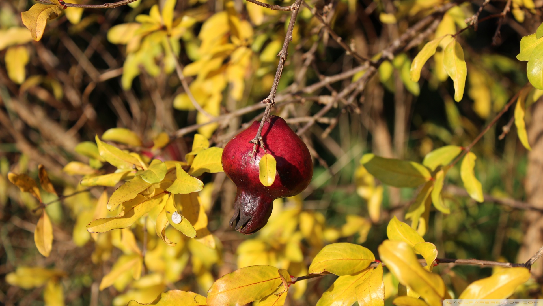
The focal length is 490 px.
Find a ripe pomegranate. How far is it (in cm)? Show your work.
Pixel: (248, 171)
Edge pixels: (239, 232), (285, 122)
Apparent size = sqrt((285 - 239)^2 + (232 - 122)^2) = 119 px
Real size ≈ 7.8 cm
Depth = focal length * real size / apparent size = 490 * 7.8 / 119 = 32.1 cm
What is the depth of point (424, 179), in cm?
39.0
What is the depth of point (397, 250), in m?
0.256
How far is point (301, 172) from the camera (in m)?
0.322
